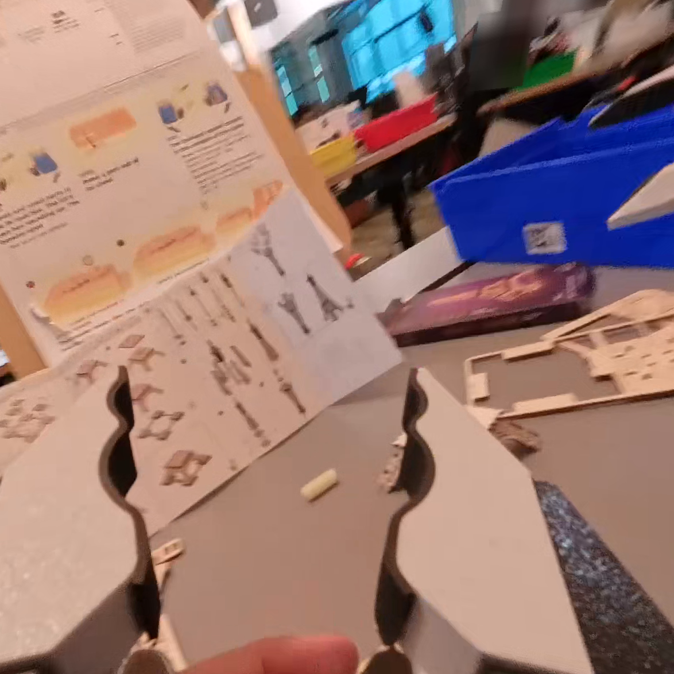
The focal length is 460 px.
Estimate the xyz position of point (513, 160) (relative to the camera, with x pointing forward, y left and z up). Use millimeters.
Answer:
(676, -214, 211)

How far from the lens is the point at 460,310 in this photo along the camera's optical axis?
467 mm

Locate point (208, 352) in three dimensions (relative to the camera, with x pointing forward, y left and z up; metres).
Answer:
(0.387, 0.112, -0.016)

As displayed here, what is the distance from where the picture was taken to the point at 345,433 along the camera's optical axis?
14.33 inches

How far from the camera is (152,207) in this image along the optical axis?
43.5 centimetres

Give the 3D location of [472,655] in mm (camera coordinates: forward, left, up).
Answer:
(58, -18, -43)

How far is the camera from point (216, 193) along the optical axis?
45.8 cm

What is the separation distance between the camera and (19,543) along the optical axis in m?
0.065

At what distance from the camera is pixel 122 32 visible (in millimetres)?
481

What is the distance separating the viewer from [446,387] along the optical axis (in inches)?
15.09

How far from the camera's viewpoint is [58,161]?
421 millimetres

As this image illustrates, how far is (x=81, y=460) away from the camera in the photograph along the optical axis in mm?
85
